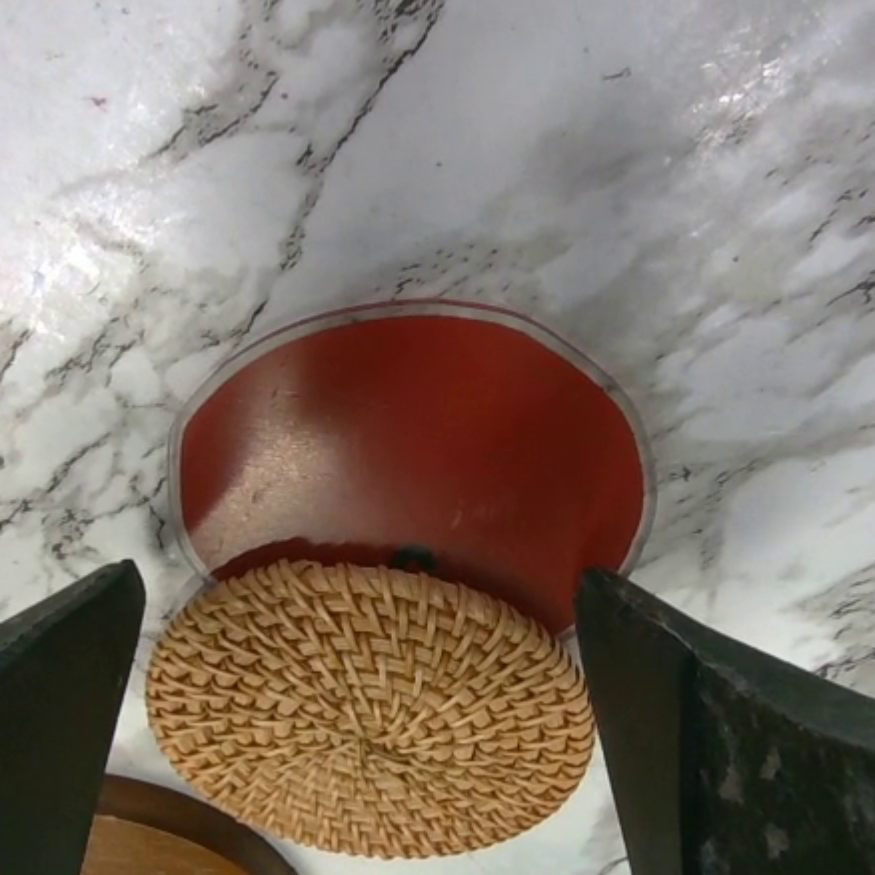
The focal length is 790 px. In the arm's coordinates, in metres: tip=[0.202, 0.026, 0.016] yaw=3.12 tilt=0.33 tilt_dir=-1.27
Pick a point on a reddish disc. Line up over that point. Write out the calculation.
Reddish disc: at (412, 434)
Going straight down, the gripper lands at: (355, 585)
Error right in the image ≈ 0.010 m
Error up in the image ≈ 0.029 m
Image right, in the arm's axes = (cos(yaw), sin(yaw)) = (cos(3.12), sin(3.12)) = (-1.000, 0.022)
Image up, in the arm's axes = (-sin(yaw), cos(yaw)) = (-0.022, -1.000)
Move = error right * image right + error up * image up = 0.010 * (-1.000, 0.022) + 0.029 * (-0.022, -1.000) = (-0.011, -0.029) m
Goal = tip + move = (0.202, 0.026) + (-0.011, -0.029) = (0.191, -0.003) m
Length of the move = sqrt((-0.011)^2 + (-0.029)^2) = 0.031 m
Already lined up (within 0.02 m)? 0.031 >= 0.02, so no
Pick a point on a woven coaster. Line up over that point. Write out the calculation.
Woven coaster: at (386, 714)
Going straight down, the gripper lands at: (355, 585)
Error right in the image ≈ 0.006 m
Error up in the image ≈ -0.035 m
Image right, in the arm's axes = (cos(yaw), sin(yaw)) = (cos(3.12), sin(3.12)) = (-1.000, 0.022)
Image up, in the arm's axes = (-sin(yaw), cos(yaw)) = (-0.022, -1.000)
Move = error right * image right + error up * image up = 0.006 * (-1.000, 0.022) + (-0.035) * (-0.022, -1.000) = (-0.005, 0.035) m
Goal = tip + move = (0.202, 0.026) + (-0.005, 0.035) = (0.197, 0.061) m
Length of the move = sqrt((-0.005)^2 + 0.035^2) = 0.035 m
Already lined up (within 0.02 m)? 0.035 >= 0.02, so no
